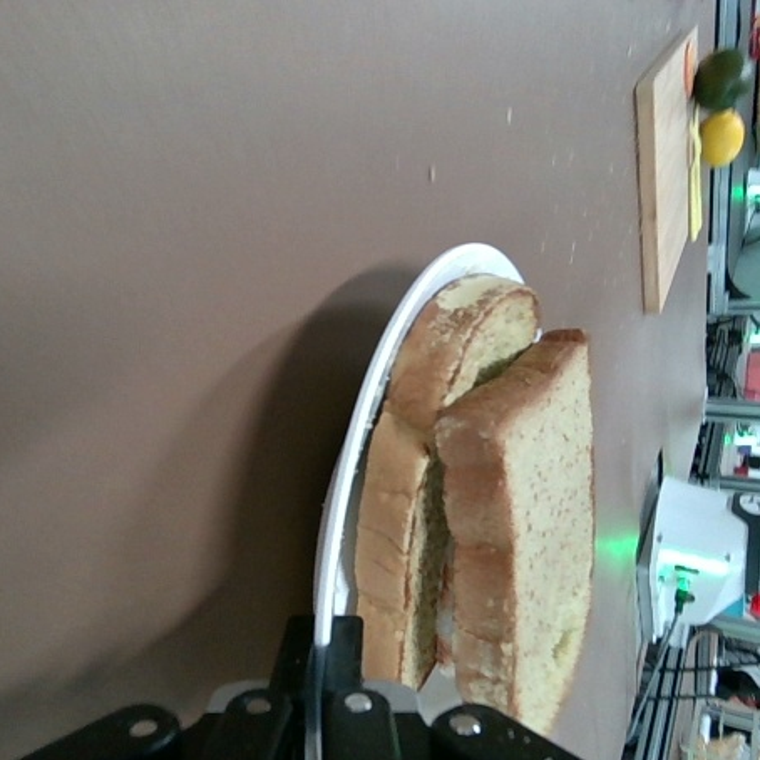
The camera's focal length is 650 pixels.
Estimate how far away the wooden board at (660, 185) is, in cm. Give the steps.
True size ≈ 27.8 cm
Edges: (655, 312), (666, 50)
Apparent size = √((666 - 655)² + (312 - 50)²) = 262 px
Depth = focal length × true size / apparent size = 650 × 27.8 / 262 = 69.0 cm
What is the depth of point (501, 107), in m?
0.323
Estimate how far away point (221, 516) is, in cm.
17.3
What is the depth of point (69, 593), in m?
0.135
